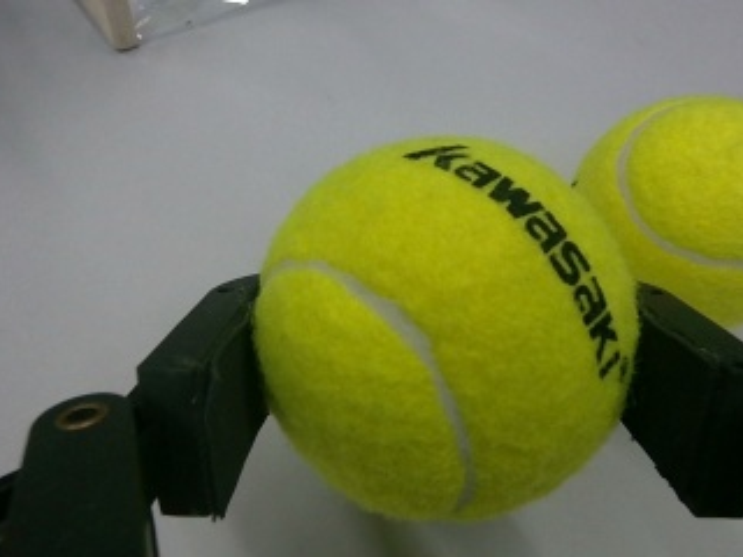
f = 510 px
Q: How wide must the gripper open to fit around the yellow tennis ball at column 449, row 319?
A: 59mm
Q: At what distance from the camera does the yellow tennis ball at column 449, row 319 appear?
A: 65mm
